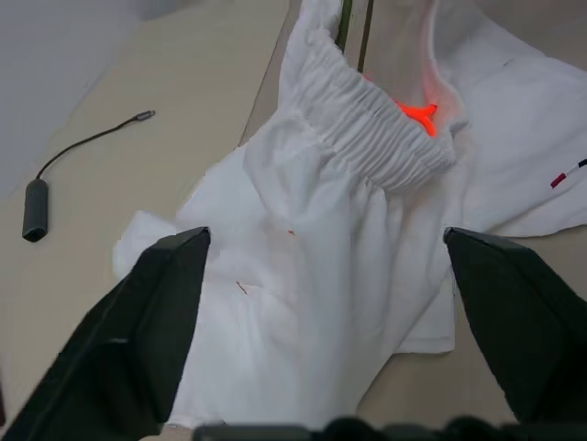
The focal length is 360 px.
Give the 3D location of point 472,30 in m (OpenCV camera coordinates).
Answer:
(0.177, -0.186, 0.348)

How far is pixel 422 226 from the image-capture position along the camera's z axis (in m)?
0.23

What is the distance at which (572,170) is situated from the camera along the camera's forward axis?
21.4cm

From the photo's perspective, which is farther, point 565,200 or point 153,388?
point 565,200

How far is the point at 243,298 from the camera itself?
0.831 feet

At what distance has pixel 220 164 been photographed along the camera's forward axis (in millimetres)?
319

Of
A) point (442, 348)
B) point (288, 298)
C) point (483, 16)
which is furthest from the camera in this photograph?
point (483, 16)

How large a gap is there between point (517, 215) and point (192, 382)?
0.23m

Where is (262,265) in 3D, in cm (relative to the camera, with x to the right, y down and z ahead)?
(-2.1, 3.2, 25.7)

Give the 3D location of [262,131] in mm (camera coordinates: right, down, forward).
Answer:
(-13, -38, 156)

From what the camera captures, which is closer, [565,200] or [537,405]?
[537,405]

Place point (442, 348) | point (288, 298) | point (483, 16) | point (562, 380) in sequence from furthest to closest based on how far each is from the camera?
point (483, 16) → point (288, 298) → point (442, 348) → point (562, 380)

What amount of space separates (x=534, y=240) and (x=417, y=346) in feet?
0.30

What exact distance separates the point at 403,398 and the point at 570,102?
0.23 m

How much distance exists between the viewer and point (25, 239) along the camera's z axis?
1.440 ft

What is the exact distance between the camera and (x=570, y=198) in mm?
205

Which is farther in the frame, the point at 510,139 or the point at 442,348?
the point at 510,139

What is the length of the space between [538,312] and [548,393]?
0.56 inches

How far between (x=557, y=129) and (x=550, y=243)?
0.282 ft

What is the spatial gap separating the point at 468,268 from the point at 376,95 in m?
0.08

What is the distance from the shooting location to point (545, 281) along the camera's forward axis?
69mm

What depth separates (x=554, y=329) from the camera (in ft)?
0.20

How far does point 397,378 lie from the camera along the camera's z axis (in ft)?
0.62
